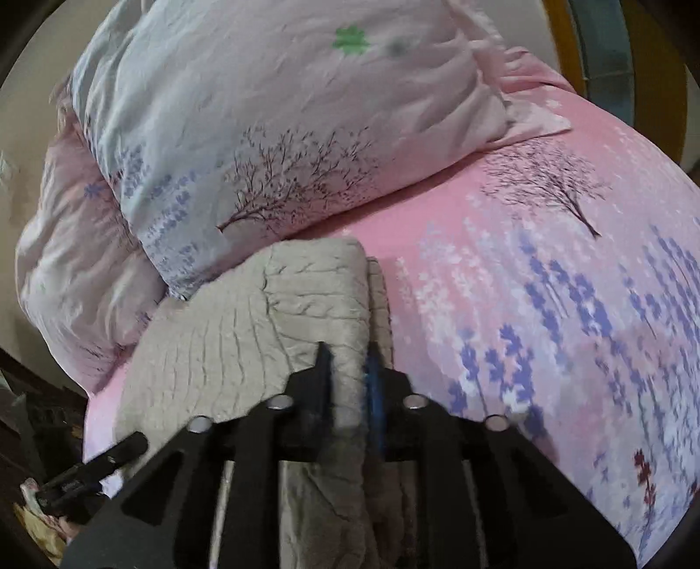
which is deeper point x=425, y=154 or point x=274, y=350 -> Point x=425, y=154
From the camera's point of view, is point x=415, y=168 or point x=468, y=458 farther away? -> Point x=415, y=168
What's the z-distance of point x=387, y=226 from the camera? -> 200 mm
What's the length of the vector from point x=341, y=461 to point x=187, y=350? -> 147 mm
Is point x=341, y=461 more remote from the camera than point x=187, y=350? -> No
